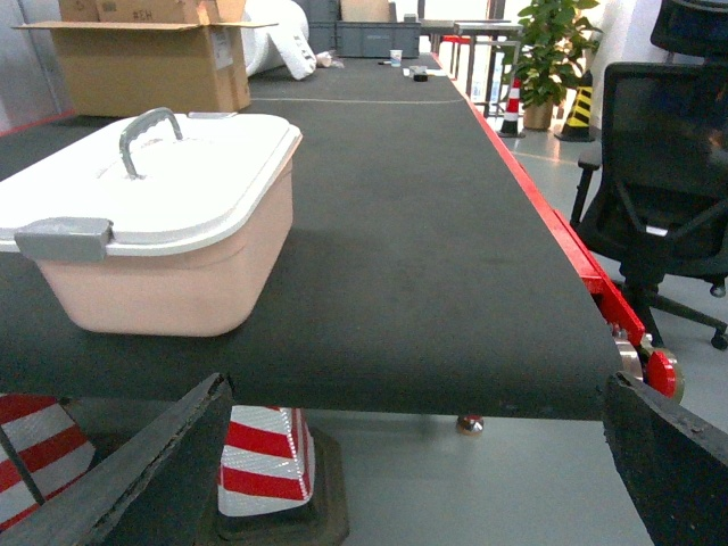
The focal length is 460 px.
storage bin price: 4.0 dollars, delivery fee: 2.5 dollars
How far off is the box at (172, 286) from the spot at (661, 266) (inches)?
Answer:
58.4
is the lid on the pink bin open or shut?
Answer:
shut
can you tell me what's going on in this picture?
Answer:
a pale pink bin with a white lid sits on a long dark table with red edging, with cardboard boxes behind it, an office chair to the right and dark gripper fingers at the bottom.
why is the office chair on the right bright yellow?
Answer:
it isn't yellow, the office chair is black.
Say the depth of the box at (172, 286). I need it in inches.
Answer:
16.4
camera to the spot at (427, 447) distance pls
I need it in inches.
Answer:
52.1
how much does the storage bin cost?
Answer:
the storage bin costs 4.0 dollars.
